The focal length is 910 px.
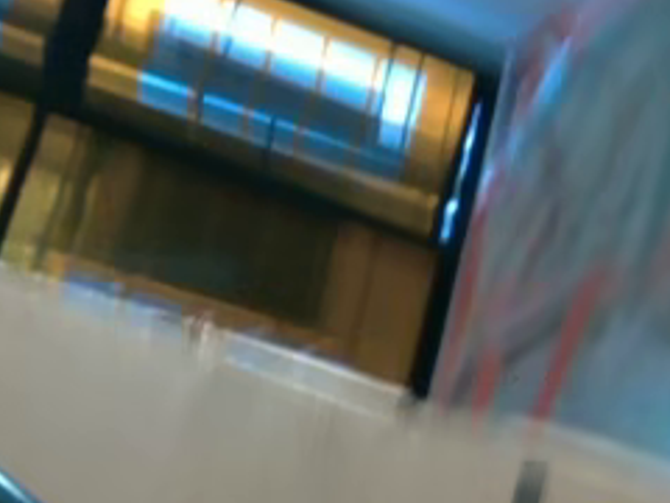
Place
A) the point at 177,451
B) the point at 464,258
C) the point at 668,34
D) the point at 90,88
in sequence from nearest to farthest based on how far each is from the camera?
the point at 177,451, the point at 668,34, the point at 90,88, the point at 464,258

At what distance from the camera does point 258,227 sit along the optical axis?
9.332 ft

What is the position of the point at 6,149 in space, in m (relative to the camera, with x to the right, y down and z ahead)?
(-0.966, -0.302, 2.602)

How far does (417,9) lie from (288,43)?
0.417 metres

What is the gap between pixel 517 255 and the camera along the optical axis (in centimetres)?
258.6

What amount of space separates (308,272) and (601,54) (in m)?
1.023

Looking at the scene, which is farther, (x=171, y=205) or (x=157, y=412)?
(x=171, y=205)

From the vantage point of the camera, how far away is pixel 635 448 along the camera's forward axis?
6.052ft

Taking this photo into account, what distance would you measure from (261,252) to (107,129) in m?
0.600

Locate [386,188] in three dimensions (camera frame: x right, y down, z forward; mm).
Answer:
(154, -197, 3007)

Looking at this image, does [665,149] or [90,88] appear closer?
[665,149]

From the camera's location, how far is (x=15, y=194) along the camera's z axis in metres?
2.592

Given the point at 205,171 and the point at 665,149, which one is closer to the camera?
the point at 665,149

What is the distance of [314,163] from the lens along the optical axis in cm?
294.0

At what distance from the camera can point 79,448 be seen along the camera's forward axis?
53.1 cm

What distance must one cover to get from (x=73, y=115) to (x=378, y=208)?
99.7cm

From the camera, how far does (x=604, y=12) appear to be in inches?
107.50

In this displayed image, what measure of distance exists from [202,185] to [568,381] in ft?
4.115

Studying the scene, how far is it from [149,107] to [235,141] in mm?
286

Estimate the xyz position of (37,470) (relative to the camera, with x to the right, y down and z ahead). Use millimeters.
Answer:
(-179, 132, 520)

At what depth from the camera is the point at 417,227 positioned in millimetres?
3020

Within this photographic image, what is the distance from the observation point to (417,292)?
2.979 m

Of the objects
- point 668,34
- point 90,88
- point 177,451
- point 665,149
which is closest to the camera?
point 177,451
